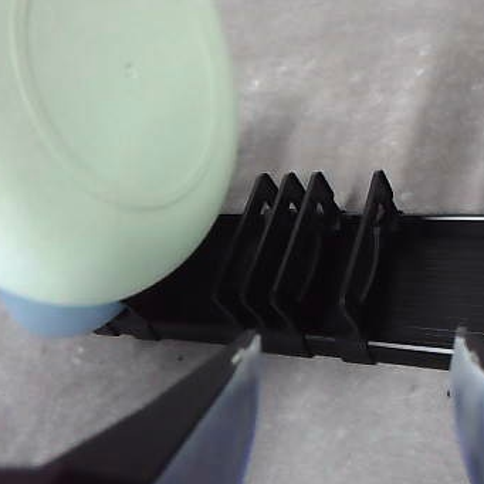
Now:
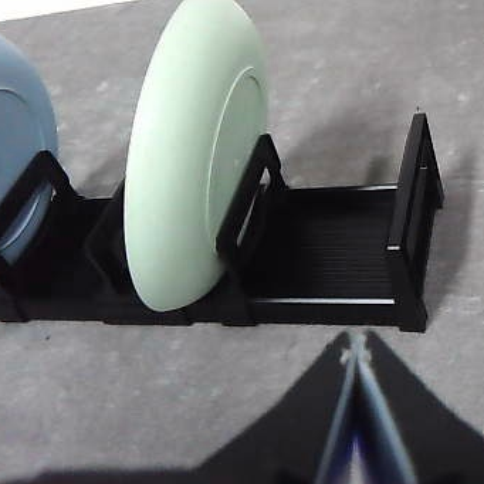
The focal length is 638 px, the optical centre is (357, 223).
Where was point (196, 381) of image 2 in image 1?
[322, 419]
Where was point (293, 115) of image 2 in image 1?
[398, 115]
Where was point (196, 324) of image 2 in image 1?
[317, 357]
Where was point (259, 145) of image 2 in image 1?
[372, 184]
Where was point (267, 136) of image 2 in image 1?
[380, 172]
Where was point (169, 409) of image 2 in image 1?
[299, 447]
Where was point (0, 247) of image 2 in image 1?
hidden
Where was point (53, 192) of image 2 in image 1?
hidden
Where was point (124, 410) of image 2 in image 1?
[257, 443]
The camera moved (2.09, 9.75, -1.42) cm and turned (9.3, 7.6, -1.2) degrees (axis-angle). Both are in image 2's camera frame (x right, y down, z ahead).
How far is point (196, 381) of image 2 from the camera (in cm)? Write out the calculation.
Match in image 1: (322, 419)
Lens distortion: small
Corrected for the turn = (322, 419) rotated by (-9.3, -7.6, 1.2) degrees = (225, 542)
Disparity in y = 542 - 381 = 161 px
Pixels from centre = 542 - 223 = 319 px
Depth = (focal length × move down - pixels from centre × move ahead) / disparity = (638 × 9.75 - 319 × (-1.42)) / 161 = (6220.5 - (-452.98)) / 161 = 6673.48 / 161 = 41.5 cm
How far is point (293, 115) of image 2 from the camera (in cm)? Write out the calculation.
Match in image 1: (398, 115)
Lens distortion: small
Corrected for the turn = (398, 115) rotated by (-9.3, -7.6, 1.2) degrees = (314, 220)
Disparity in y = 220 - 115 = 105 px
Pixels from centre = 220 - 223 = -3 px
Depth = (focal length × move down - pixels from centre × move ahead) / disparity = (638 × 9.75 - (-3) × (-1.42)) / 105 = (6220.5 - 4.26) / 105 = 6216.24 / 105 = 59.2 cm
